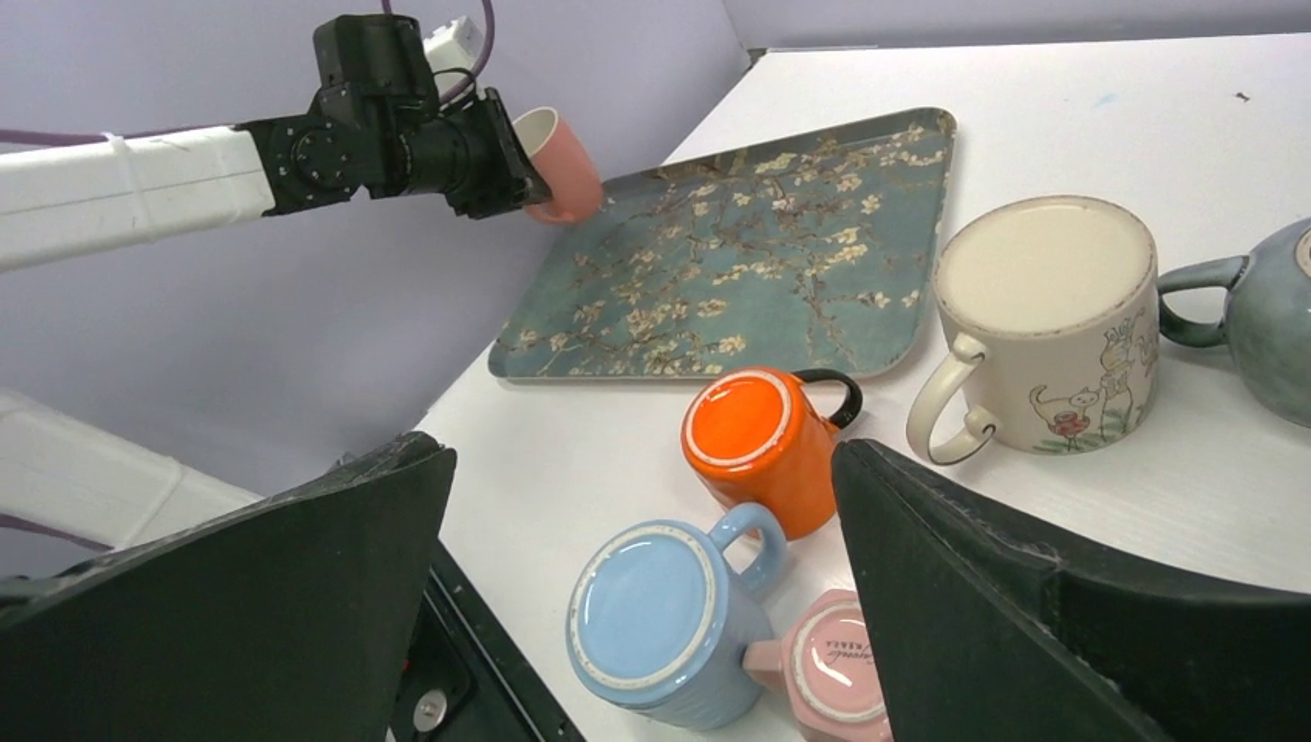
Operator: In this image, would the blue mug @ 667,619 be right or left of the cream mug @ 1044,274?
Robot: left
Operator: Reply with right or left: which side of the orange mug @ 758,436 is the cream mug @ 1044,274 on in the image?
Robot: right
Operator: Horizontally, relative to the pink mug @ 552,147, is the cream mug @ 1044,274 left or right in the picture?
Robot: right
